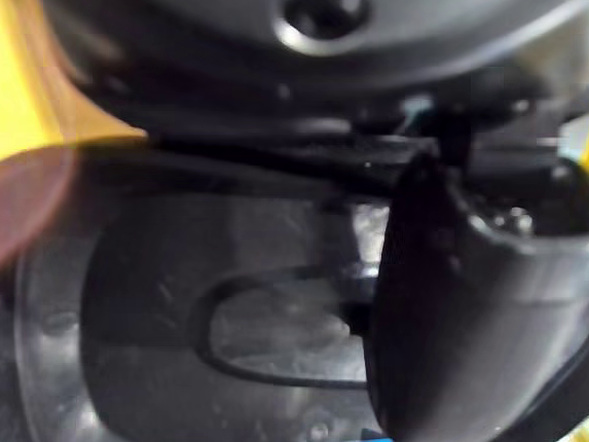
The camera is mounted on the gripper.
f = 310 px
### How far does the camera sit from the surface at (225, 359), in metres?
The distance from the camera to the surface at (225, 359) is 0.135 metres.

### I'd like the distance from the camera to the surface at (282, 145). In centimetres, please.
The distance from the camera to the surface at (282, 145) is 7.4 centimetres.

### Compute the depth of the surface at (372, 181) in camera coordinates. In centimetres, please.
The surface at (372, 181) lies at roughly 8.3 centimetres from the camera.

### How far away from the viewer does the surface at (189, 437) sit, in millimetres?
The z-distance from the camera to the surface at (189, 437) is 127 millimetres.

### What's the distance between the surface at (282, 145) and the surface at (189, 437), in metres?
The direct distance between the surface at (282, 145) and the surface at (189, 437) works out to 0.125 metres.

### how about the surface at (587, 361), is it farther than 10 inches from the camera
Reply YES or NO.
NO

